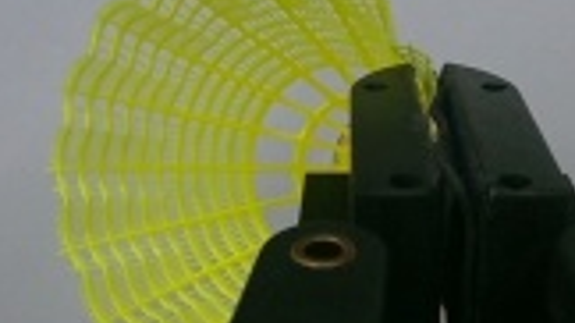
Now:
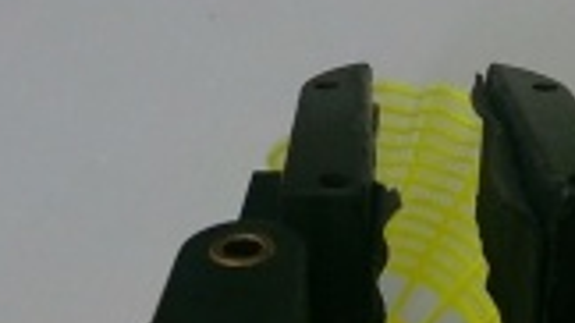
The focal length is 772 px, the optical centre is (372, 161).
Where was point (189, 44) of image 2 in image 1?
out of view
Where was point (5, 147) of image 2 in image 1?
out of view
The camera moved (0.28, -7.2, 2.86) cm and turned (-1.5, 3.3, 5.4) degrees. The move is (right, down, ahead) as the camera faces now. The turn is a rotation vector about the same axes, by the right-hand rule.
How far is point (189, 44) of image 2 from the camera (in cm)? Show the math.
Match in image 1: out of view, so can't triangulate
Estimated depth ≈ 21.9 cm
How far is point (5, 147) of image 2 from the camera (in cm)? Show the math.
Match in image 1: out of view, so can't triangulate
Estimated depth ≈ 22.4 cm
